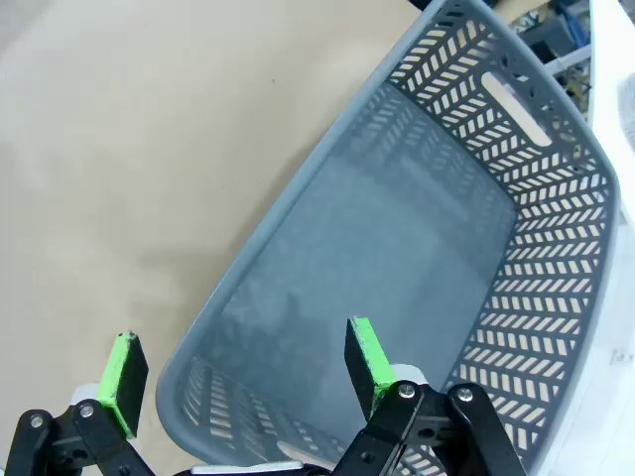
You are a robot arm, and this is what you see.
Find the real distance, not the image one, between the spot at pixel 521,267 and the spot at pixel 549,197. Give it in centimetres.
7.5 cm
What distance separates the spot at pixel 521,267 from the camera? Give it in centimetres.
29.2 cm
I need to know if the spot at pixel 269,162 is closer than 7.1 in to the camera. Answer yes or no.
no
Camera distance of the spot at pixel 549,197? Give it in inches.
11.6 in
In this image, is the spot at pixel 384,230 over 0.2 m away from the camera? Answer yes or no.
yes
